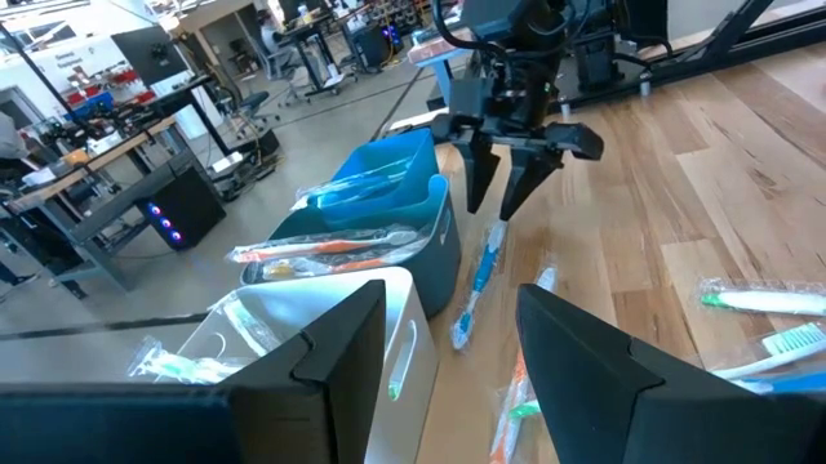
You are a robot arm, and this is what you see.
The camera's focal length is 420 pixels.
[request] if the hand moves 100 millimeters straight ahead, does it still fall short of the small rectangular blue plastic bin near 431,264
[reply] yes
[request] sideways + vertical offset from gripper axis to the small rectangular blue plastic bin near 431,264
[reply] right 2 millimeters, then down 87 millimeters
